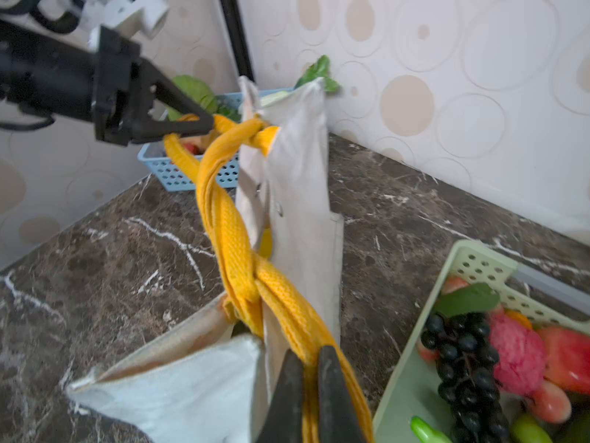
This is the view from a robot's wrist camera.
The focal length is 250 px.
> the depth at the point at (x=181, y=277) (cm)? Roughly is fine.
40 centimeters
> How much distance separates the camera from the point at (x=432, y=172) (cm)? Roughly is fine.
48 centimeters
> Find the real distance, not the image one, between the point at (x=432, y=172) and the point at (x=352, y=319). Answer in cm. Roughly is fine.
33 centimeters
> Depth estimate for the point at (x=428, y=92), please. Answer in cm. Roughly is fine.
40 centimeters
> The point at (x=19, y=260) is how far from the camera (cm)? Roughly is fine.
46 centimeters
